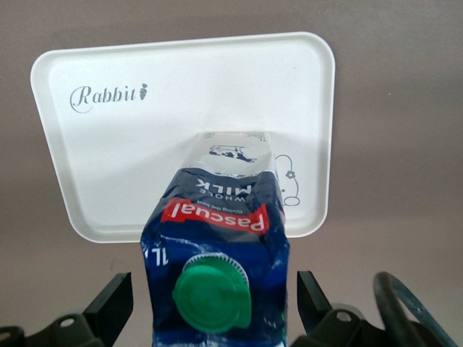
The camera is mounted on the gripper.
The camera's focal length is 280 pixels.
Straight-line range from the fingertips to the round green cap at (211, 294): 4.9 centimeters.
